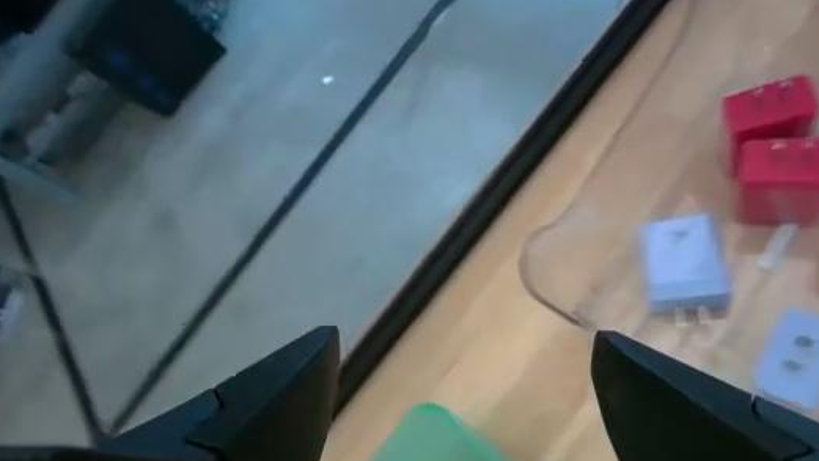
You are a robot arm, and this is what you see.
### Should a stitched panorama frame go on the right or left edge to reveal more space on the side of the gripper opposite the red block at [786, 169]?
Left.

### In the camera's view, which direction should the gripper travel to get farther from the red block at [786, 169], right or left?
Left.

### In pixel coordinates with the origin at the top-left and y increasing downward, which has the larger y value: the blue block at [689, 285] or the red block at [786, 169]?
The blue block.

